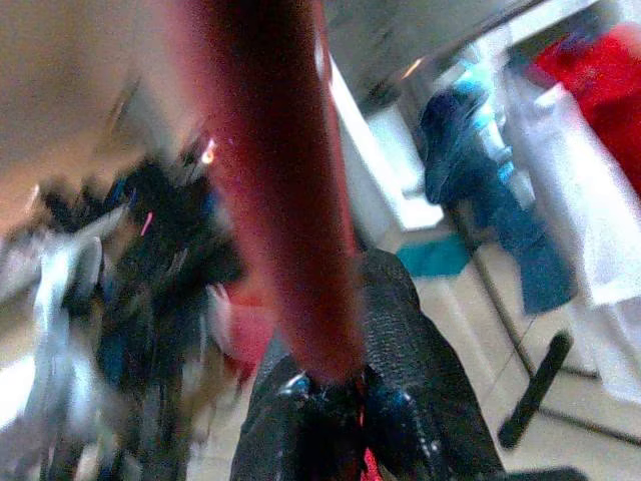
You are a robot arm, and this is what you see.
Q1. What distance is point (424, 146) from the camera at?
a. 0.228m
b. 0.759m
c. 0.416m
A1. b

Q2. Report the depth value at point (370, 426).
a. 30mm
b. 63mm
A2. b

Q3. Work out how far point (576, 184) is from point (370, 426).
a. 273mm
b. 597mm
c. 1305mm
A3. b

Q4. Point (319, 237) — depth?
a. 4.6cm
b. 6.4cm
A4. b

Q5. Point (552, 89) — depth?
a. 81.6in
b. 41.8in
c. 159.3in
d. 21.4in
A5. d

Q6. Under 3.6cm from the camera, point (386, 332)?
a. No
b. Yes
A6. a

